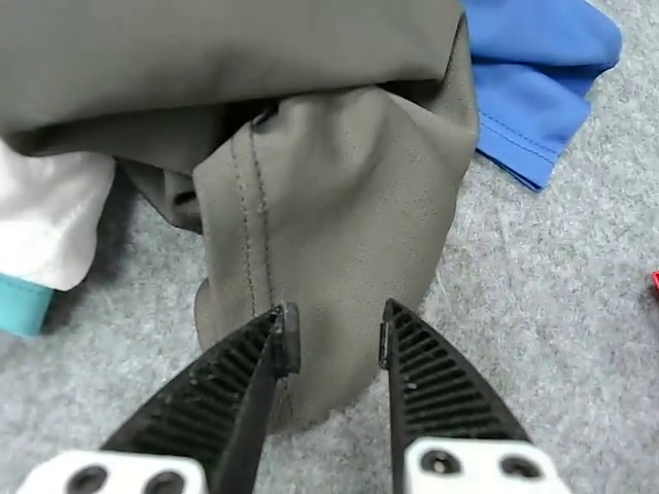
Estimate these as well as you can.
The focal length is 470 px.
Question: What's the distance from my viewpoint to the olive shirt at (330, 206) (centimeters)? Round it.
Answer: about 13 centimetres

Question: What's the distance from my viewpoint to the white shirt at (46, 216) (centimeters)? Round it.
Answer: about 12 centimetres

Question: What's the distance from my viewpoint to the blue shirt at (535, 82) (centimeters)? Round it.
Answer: about 19 centimetres

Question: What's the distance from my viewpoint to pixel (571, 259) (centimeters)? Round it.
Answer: about 19 centimetres

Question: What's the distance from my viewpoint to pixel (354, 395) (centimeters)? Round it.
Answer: about 15 centimetres

